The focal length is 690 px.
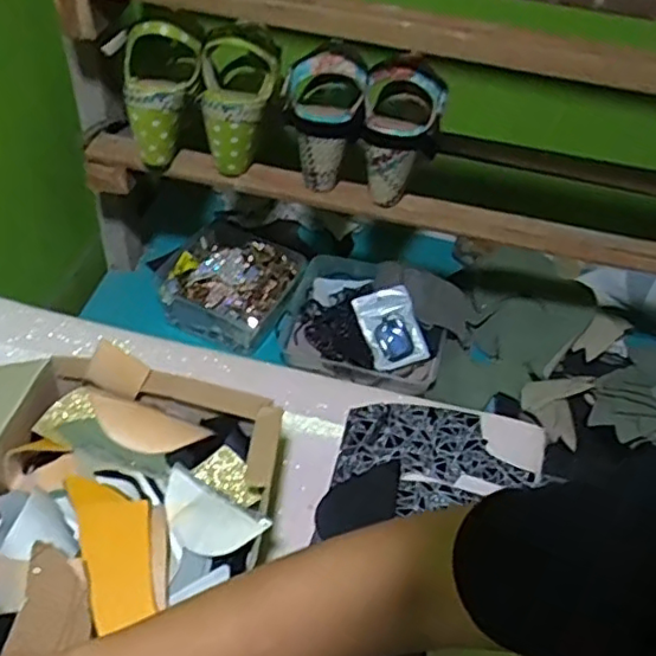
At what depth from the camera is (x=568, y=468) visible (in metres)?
0.808

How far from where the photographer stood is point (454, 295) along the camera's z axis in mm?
945

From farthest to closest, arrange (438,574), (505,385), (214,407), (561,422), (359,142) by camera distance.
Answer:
(505,385)
(561,422)
(359,142)
(214,407)
(438,574)

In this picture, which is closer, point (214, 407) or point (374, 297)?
point (214, 407)

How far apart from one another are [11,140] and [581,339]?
2.475 feet

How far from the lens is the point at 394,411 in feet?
2.231

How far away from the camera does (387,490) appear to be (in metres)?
0.637

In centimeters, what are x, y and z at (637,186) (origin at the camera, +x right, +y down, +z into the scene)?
(37.1, -17.0, 83.0)

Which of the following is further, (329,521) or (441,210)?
(441,210)

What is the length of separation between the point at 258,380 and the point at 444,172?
37.9cm

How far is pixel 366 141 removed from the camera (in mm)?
680

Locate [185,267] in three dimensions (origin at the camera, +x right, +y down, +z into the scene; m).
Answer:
(-0.186, -0.080, 0.905)

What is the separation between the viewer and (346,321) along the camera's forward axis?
85.8 centimetres

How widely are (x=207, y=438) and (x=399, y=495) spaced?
0.610ft

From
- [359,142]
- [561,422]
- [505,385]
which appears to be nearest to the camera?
[359,142]

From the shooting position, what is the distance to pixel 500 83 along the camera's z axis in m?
0.788

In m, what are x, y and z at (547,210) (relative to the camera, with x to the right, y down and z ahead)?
(0.298, -0.160, 0.940)

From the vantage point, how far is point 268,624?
36.4 cm

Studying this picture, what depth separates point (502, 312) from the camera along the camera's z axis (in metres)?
0.926

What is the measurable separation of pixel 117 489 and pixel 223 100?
0.377 m

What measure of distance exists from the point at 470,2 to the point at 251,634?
574 mm

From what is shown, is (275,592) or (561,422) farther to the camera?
(561,422)

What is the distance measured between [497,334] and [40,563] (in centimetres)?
65.1
